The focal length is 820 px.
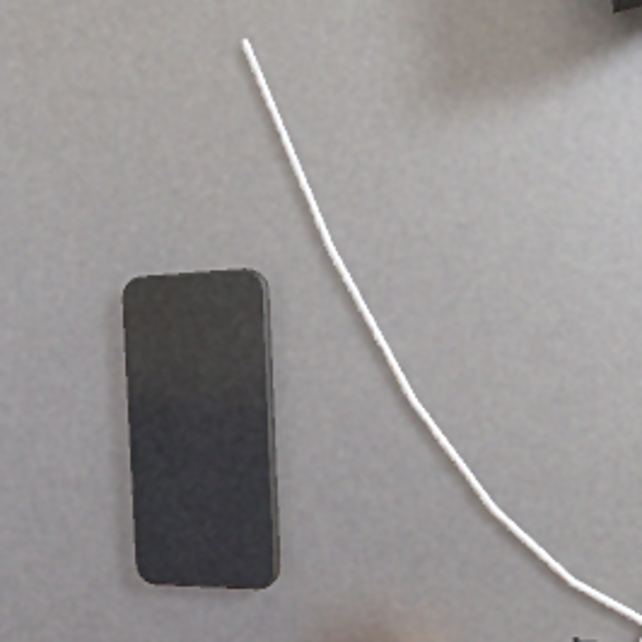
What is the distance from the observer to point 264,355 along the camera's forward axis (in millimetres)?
393

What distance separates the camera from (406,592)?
0.384 m

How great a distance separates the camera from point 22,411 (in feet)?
1.406

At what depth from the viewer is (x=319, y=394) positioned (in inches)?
15.56

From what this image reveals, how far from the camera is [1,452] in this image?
1.413ft

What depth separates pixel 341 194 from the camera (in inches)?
15.60

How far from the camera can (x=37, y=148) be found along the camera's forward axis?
430mm

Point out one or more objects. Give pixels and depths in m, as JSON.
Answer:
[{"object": "phone", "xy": [201, 428], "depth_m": 0.398}]

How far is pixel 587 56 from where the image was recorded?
1.234 feet
